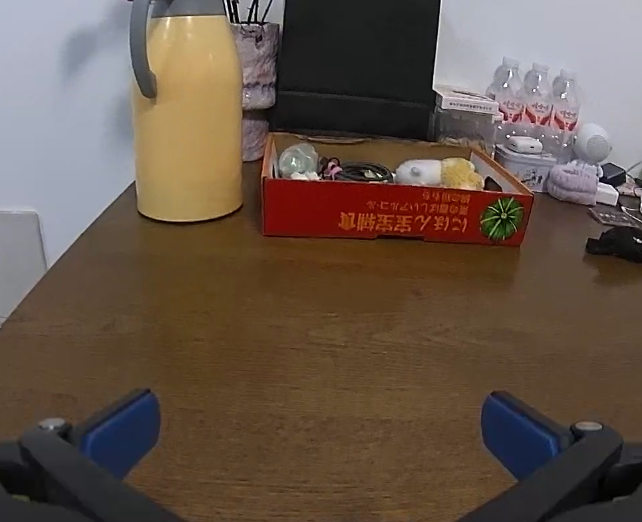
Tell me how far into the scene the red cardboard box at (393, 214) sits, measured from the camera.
Around 54.6 cm.

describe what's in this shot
A brown tabletop with a jug, an open box of odds and ends, and some bottles and small items near a white wall, with two gripper fingers in the foreground.

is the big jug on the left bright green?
No, it's pale yellow with a grey handle.

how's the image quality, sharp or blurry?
A bit soft, but evenly lit

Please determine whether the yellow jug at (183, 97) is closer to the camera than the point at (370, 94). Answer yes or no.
Yes.

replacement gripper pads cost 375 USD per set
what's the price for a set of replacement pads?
375 USD

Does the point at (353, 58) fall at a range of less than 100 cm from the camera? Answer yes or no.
Yes.

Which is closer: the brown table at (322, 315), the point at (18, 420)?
The point at (18, 420), I think.

